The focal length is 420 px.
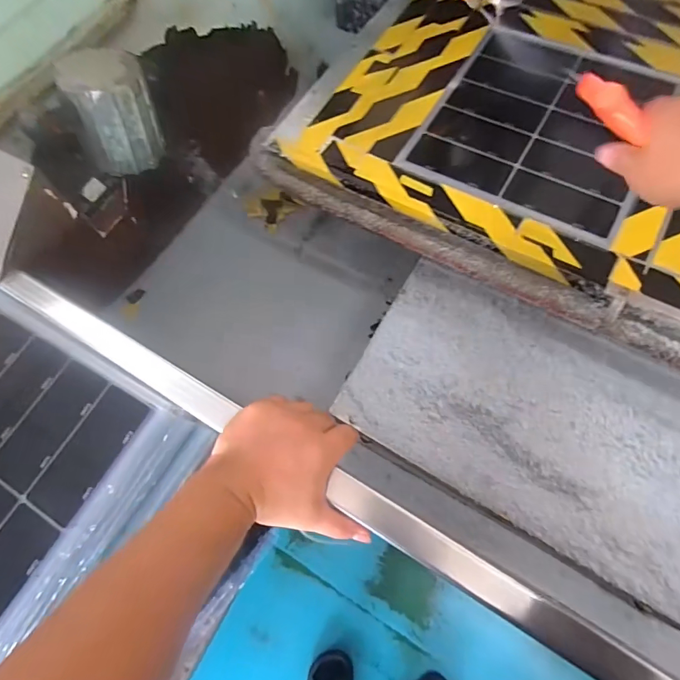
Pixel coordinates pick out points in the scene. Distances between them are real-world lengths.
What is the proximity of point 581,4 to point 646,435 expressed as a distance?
66.3 centimetres

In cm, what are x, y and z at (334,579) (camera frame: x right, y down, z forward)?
(-1.6, 65.8, 115.9)

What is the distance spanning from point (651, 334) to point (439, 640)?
38.68 inches

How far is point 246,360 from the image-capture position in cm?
74.1

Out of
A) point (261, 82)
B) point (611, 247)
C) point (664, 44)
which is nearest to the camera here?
point (611, 247)

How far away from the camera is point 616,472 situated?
489 millimetres

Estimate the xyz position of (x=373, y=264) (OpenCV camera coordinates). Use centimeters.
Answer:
(6.4, -14.7, 81.7)

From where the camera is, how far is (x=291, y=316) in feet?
2.60

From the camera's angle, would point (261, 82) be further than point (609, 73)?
Yes

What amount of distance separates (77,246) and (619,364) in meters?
0.70

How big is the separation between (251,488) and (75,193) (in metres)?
0.44

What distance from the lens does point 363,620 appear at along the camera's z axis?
1116 millimetres

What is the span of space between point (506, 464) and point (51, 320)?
1.786 feet

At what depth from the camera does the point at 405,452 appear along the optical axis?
1.737ft

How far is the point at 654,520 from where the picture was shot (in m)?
0.47

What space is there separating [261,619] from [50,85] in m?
1.25

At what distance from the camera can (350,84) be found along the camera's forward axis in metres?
0.64

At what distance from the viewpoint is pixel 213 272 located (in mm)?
793

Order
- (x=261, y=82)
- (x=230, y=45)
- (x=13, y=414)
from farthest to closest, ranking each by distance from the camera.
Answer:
1. (x=261, y=82)
2. (x=230, y=45)
3. (x=13, y=414)

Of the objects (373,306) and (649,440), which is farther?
(373,306)

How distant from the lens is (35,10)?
3.150 ft

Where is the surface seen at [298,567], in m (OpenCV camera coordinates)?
(-0.116, 0.635, 1.177)

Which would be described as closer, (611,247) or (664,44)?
(611,247)
